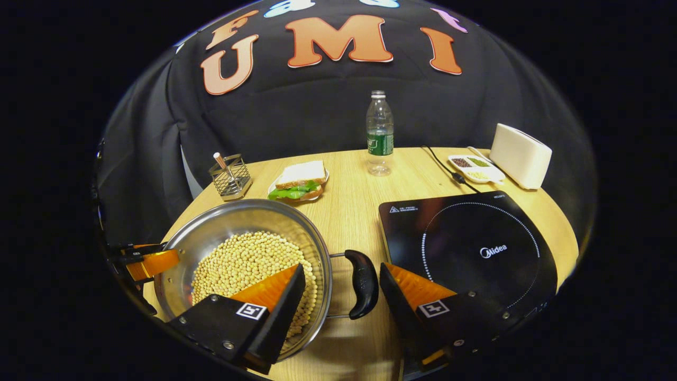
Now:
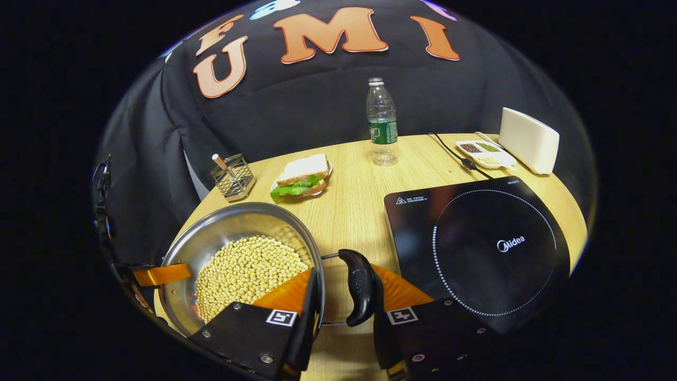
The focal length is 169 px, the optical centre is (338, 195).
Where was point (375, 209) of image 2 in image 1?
[369, 216]
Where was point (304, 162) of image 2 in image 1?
[302, 167]
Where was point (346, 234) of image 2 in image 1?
[341, 238]
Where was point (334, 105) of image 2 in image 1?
[334, 112]
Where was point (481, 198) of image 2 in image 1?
[467, 210]
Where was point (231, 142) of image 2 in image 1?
[229, 141]
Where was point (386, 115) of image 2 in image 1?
[385, 127]
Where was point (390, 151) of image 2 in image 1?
[384, 162]
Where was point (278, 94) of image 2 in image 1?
[281, 97]
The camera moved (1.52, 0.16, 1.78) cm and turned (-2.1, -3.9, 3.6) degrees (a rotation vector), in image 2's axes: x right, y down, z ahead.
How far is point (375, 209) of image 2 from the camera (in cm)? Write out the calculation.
Same point in image 1: (369, 216)
Lens distortion: small
Corrected for the turn = (369, 216) rotated by (2.1, 3.9, -3.6) degrees = (382, 208)
Shift in x = 382 - 375 = 7 px, too small to triangulate
Depth ≈ 28.0 cm
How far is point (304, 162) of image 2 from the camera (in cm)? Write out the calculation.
Same point in image 1: (302, 167)
Lens distortion: small
Corrected for the turn = (302, 167) rotated by (2.1, 3.9, -3.6) degrees = (312, 163)
Shift in x = 312 - 304 = 8 px, too small to triangulate
Depth ≈ 40.4 cm
